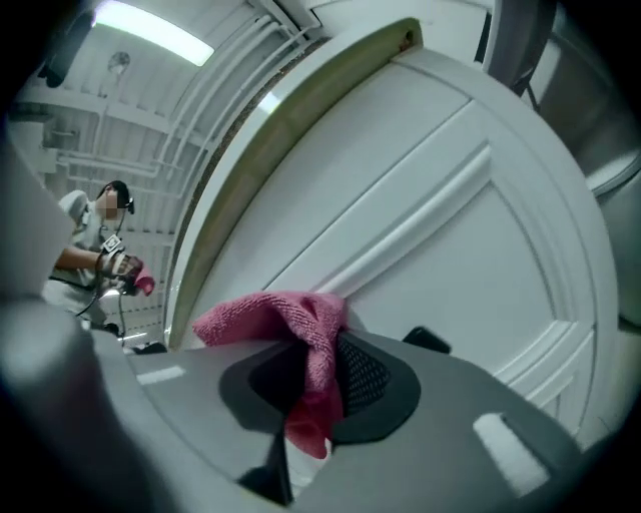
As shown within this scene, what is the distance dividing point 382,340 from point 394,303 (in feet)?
0.088

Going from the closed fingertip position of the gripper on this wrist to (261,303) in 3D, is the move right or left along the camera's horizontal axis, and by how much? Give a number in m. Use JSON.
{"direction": "left", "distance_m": 0.030}

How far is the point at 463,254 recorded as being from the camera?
0.243 ft

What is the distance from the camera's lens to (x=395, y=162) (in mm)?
91

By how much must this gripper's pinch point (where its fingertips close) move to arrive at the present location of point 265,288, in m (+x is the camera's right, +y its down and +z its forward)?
(-0.051, -0.018, 0.042)

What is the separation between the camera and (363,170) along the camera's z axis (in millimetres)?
102

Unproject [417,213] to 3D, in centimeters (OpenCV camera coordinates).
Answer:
(5.9, -2.5, 8.3)

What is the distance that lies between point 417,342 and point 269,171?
194 mm

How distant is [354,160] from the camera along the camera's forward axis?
0.105 meters

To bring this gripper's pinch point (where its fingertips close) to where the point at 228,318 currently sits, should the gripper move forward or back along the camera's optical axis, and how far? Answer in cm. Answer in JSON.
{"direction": "back", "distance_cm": 2.4}

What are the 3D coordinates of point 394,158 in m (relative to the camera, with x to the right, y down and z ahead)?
(0.051, -0.068, 0.091)

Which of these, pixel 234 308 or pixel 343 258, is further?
pixel 343 258

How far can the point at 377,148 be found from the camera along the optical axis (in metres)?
0.096

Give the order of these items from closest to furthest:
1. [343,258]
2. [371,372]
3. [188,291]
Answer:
[371,372] < [343,258] < [188,291]

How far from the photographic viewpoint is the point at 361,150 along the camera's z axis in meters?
0.102

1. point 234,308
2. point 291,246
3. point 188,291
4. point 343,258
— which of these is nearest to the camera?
point 234,308

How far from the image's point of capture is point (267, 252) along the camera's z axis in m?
0.146

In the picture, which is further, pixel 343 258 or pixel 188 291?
pixel 188 291

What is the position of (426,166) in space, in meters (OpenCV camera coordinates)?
(0.068, -0.057, 0.079)

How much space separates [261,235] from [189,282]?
0.580 ft

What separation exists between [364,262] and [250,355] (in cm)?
8.4

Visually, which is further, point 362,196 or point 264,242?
point 264,242

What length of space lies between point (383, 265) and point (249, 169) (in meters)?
0.147

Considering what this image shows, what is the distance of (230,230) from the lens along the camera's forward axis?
177 millimetres

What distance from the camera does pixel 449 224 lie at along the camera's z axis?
0.252ft

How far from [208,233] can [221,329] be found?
132 millimetres

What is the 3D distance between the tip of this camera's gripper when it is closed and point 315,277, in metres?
0.037
